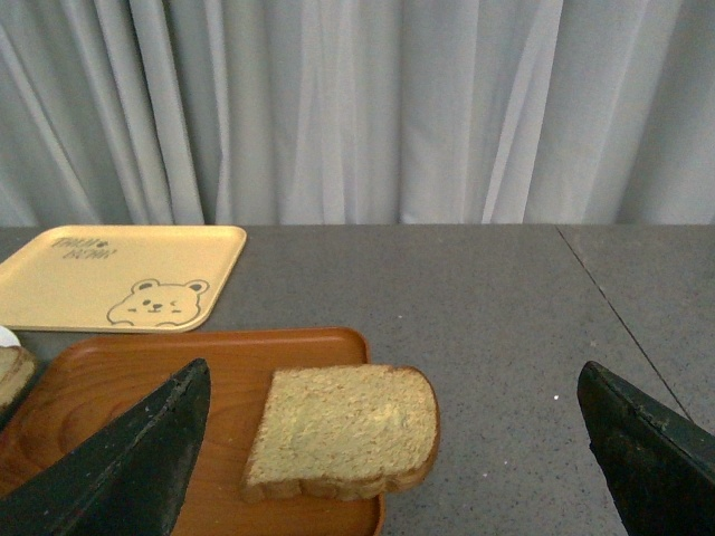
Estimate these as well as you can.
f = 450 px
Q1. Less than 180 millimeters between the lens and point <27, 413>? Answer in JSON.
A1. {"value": false}

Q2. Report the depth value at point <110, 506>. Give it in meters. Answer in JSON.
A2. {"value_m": 0.066}

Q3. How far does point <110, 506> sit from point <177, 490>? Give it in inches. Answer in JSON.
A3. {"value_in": 0.8}

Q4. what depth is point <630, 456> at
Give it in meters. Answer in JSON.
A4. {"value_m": 0.082}

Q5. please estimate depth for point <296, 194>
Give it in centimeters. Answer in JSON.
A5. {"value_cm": 64.8}

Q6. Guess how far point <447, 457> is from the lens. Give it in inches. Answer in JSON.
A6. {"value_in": 14.0}

